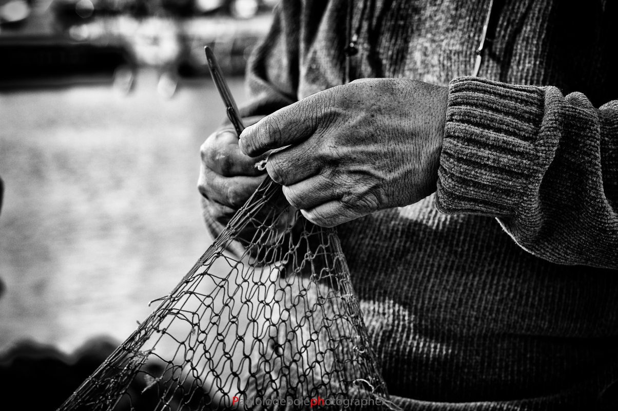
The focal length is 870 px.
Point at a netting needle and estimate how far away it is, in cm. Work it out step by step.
Position in the image: (224, 91)
Edges: (206, 46), (241, 132)
Size in pixels = √((241 - 206)² + (132 - 46)²) = 93 px
Real size ≈ 6.8 cm
Distance = focal length · real size / size in pixels = 870 · 6.8 / 93 = 63.6 cm
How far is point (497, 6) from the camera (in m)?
0.68
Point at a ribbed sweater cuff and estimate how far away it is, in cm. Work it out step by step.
Position in the image: (490, 147)
Edges: (476, 213), (501, 83)
Size in pixels = √((501 - 476)² + (213 - 83)²) = 132 px
Real size ≈ 8.5 cm
Distance = focal length · real size / size in pixels = 870 · 8.5 / 132 = 56.0 cm
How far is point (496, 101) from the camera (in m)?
0.56
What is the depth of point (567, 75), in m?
0.66
